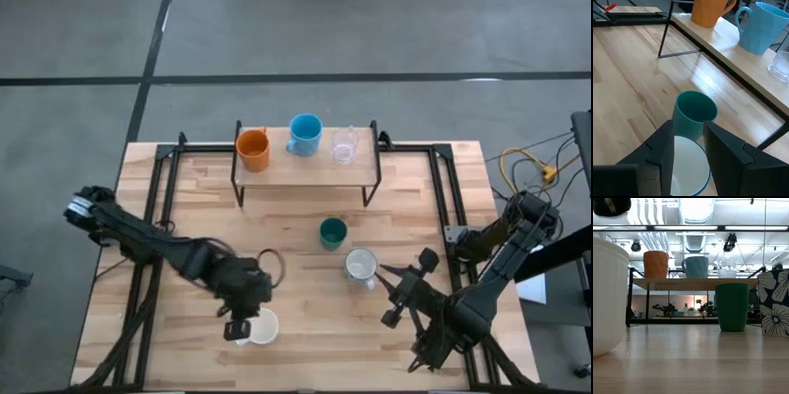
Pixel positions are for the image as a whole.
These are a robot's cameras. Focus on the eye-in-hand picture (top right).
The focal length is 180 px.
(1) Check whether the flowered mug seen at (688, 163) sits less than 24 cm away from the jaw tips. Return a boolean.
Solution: True
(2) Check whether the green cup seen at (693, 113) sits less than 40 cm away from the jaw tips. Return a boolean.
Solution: True
